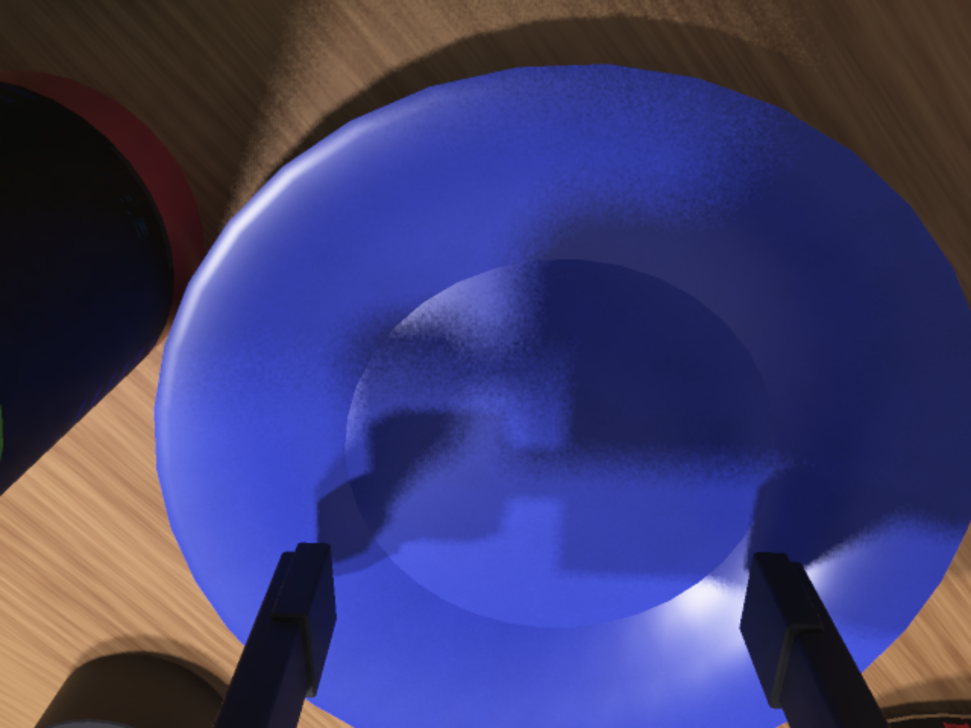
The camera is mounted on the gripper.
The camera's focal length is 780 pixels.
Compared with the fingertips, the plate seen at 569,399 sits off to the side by 0.2 in right.
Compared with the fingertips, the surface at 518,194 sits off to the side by 0.2 in left.
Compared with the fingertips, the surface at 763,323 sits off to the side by 1.6 in right.
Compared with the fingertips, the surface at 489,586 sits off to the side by 0.4 in left.
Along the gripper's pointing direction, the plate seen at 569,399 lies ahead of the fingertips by 0.6 in.
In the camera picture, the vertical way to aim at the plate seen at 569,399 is up.
